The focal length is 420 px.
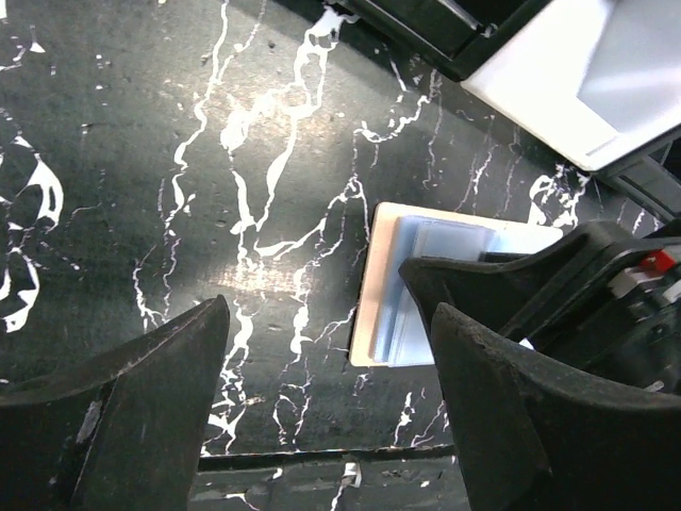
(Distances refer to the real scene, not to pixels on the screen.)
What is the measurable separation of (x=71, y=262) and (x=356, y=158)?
153 mm

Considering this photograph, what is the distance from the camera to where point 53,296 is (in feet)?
0.630

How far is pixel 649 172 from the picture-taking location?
0.272 metres

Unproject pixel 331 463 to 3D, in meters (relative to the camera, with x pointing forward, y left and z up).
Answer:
(0.284, 0.001, -0.140)

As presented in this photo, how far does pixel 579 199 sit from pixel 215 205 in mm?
268

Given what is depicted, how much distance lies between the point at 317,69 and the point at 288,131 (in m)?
0.035

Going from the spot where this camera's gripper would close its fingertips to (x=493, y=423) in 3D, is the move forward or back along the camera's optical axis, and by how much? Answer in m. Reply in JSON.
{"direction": "back", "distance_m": 0.058}

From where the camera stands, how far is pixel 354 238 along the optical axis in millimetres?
247

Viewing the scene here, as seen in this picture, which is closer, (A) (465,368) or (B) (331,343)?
(A) (465,368)

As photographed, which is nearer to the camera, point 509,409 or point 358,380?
point 509,409

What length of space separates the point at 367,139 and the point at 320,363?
0.136 m

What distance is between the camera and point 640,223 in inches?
13.80

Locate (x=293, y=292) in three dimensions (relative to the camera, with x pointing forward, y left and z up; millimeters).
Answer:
(239, 23, -19)

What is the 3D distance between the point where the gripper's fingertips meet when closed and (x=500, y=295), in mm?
86

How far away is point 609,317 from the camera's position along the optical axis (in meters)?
0.151

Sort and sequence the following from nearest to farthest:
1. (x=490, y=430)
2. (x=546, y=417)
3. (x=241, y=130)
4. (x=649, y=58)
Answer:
(x=546, y=417) → (x=490, y=430) → (x=241, y=130) → (x=649, y=58)

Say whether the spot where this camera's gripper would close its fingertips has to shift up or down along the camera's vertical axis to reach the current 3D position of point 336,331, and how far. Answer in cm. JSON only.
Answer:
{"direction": "down", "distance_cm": 2.6}

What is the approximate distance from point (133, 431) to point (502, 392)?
0.075 metres

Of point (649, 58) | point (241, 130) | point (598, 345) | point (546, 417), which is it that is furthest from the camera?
point (649, 58)

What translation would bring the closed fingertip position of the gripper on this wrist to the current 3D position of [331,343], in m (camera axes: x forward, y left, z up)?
(0.108, -0.001, -0.033)

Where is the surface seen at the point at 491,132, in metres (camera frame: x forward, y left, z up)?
(0.268, -0.102, 0.081)

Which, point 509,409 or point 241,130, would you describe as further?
point 241,130

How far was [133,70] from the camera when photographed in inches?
7.22

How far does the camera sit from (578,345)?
161 mm

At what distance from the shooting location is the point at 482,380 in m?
0.098

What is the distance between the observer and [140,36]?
0.181m
